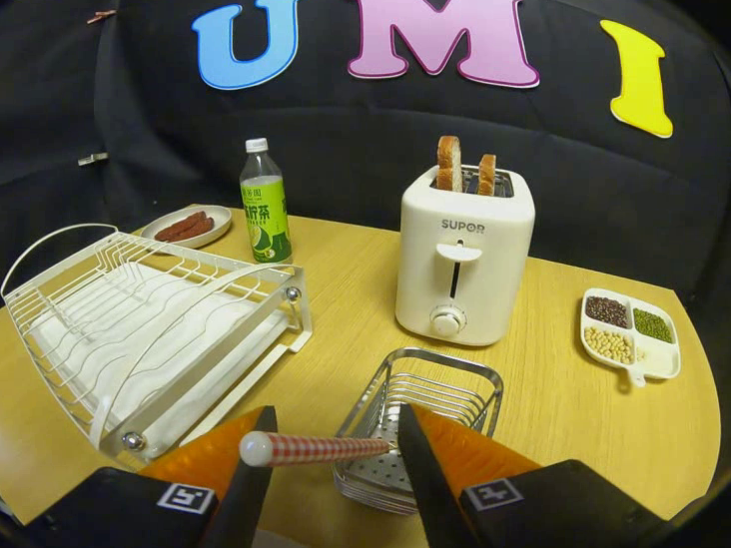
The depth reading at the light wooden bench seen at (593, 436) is 19.9 centimetres.
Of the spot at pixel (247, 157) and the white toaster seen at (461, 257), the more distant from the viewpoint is the spot at pixel (247, 157).
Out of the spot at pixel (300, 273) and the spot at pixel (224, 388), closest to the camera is the spot at pixel (224, 388).
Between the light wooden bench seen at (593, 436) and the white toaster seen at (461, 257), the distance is 22.5 centimetres.
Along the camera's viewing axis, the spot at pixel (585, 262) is 56.7 centimetres out.
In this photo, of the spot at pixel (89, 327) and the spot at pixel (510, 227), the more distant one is the spot at pixel (89, 327).
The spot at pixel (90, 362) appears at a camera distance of 26.0 centimetres.
